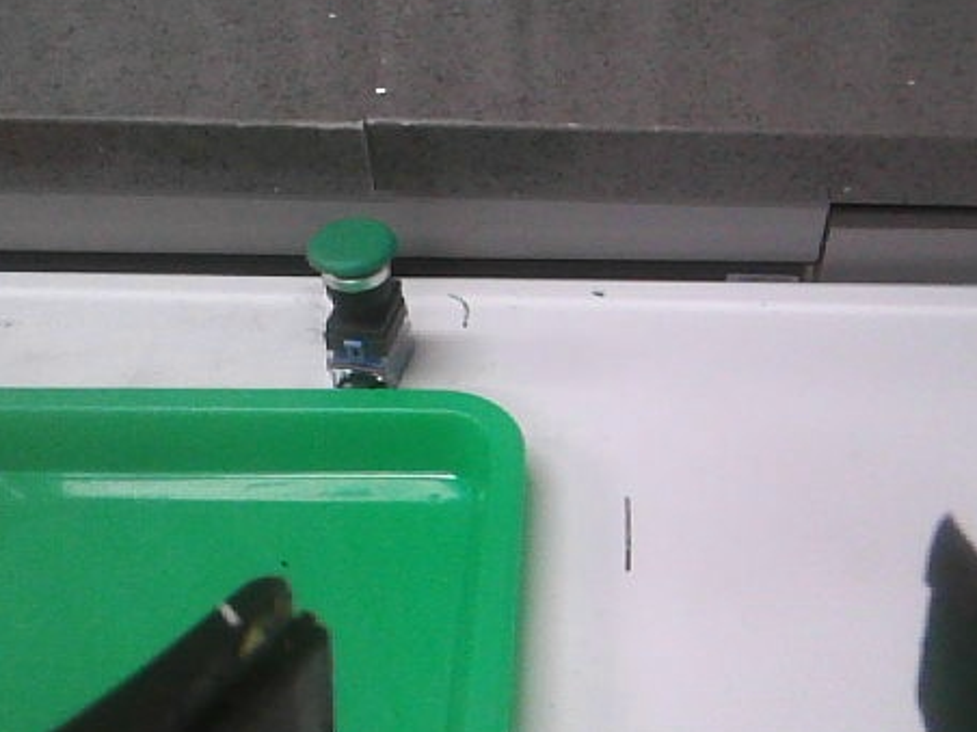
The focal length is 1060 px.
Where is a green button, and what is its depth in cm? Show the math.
Location: (351, 249)
Opposite edges: (308, 248), (396, 248)
Size in the image = 396 - 308 = 88 px
True size ~ 3.8 cm
Distance = focal length * true size / size in the image = 1060 * 3.8 / 88 = 45.8 cm
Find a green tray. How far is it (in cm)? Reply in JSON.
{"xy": [96, 519], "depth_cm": 43.9}
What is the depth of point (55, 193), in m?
0.528
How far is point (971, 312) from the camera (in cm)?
55.2
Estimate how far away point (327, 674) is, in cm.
12.0
